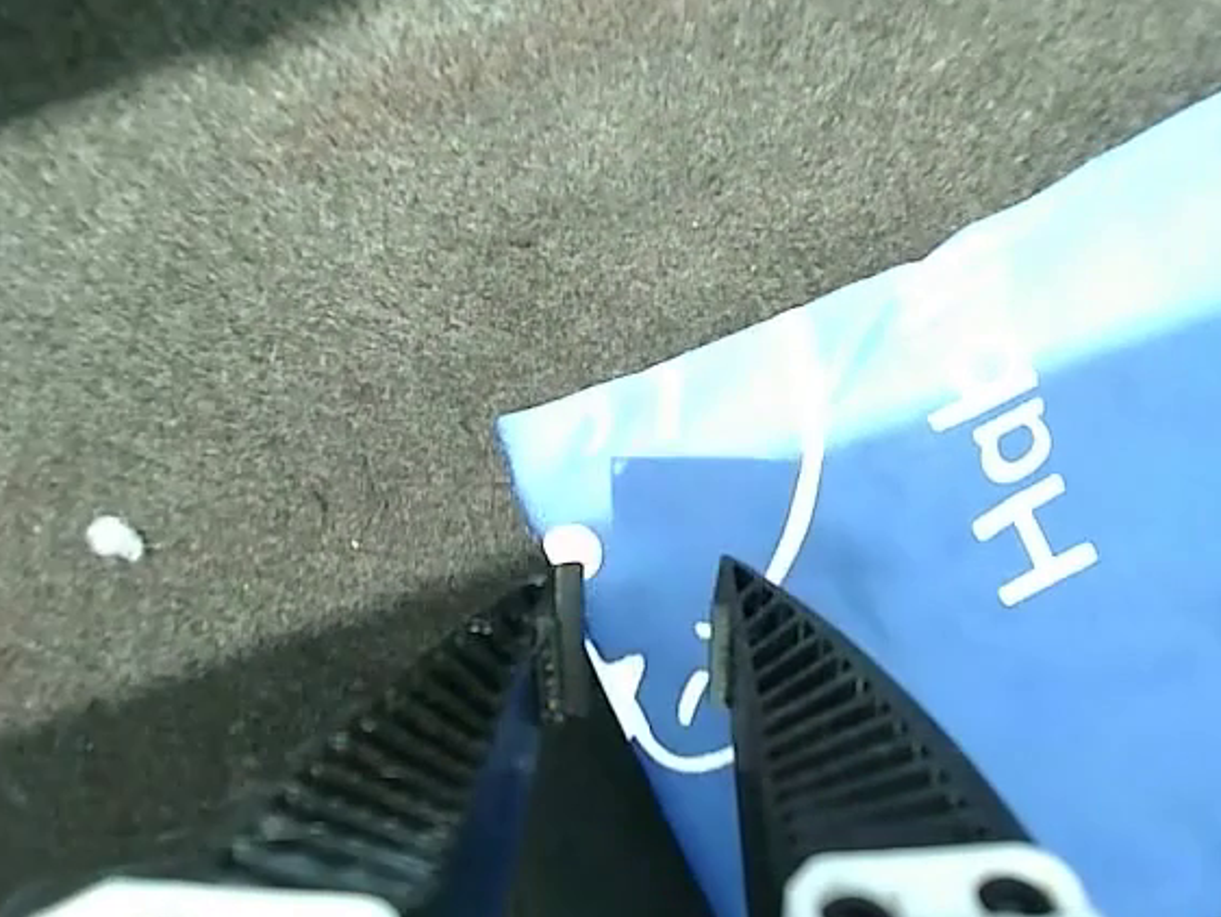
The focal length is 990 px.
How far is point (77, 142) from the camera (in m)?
0.176
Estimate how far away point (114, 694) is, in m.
0.198
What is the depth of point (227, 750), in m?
0.201
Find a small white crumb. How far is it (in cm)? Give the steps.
Position in the image: (116, 535)
Edges: (83, 532), (143, 542)
Span in the image = √((143 − 83)² + (542 − 532)²) = 61 px
Physical span ≈ 1.2 cm
Depth = focal length × physical span ÷ span in the image = 990 × 1.2 ÷ 61 = 19.5 cm
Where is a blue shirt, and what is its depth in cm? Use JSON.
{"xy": [1030, 387], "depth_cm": 18.0}
